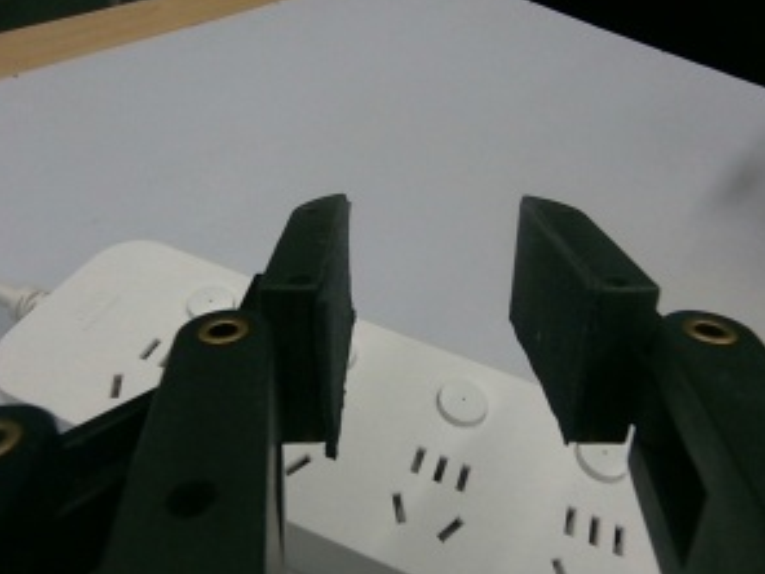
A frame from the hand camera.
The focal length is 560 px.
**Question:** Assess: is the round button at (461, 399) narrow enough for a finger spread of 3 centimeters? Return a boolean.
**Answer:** True

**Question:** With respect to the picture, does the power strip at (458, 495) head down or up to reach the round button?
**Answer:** Up.

